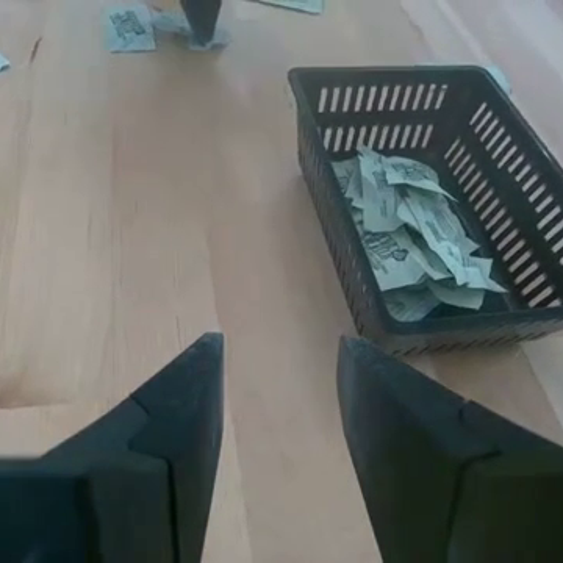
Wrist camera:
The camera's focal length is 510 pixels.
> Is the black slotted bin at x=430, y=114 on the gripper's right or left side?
From what I can see, right.
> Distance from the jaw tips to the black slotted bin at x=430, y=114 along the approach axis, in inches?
I'd say 8.1 inches.
